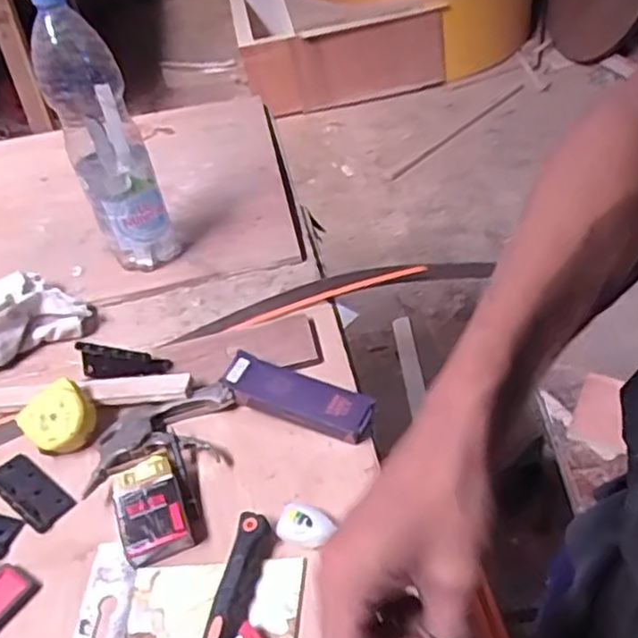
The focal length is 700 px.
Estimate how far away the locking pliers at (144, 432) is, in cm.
70.5
